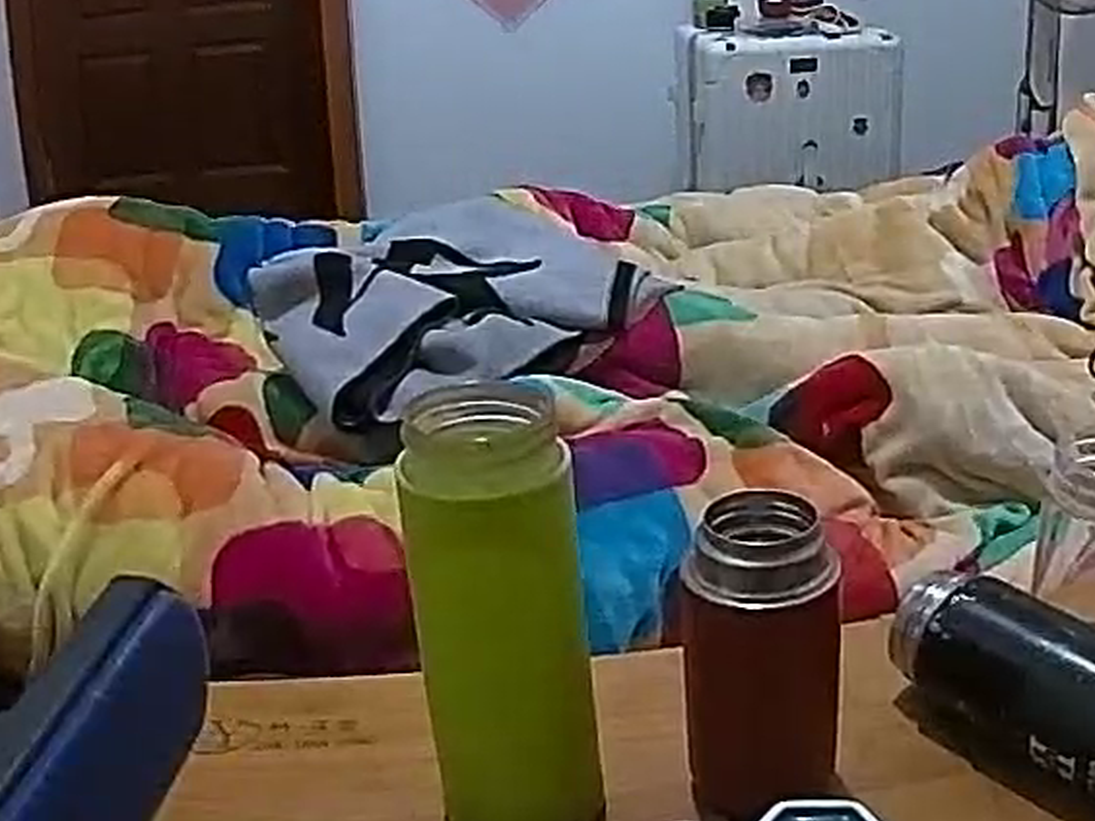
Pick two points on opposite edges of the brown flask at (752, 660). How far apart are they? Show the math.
Real size ≈ 6.0 cm
Opposite edges: (684, 660), (841, 660)
Apparent size = 841 - 684 = 157 px
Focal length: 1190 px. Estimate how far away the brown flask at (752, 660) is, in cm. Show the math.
Distance from the camera = focal length × real size / apparent size = 1190 × 6.0 / 157 = 45.5 cm
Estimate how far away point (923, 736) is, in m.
0.493
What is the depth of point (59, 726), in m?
0.087
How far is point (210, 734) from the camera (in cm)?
48.9
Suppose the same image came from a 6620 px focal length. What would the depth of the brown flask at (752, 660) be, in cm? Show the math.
Distance from the camera = focal length × real size / apparent size = 6620 × 6.0 / 157 = 253.0 cm
